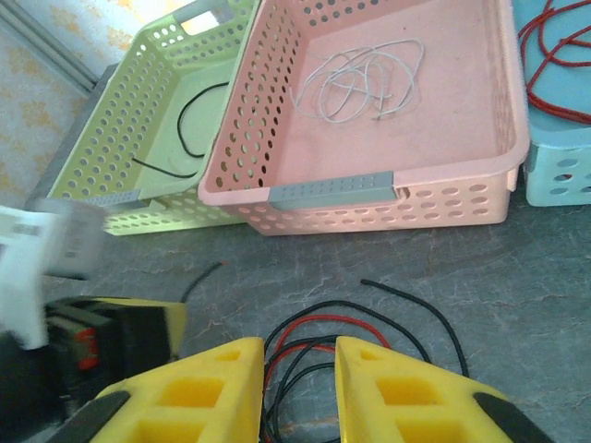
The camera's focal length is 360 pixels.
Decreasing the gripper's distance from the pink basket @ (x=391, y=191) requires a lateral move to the right.
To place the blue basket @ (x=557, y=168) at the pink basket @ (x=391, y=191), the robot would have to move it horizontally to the left in the image.
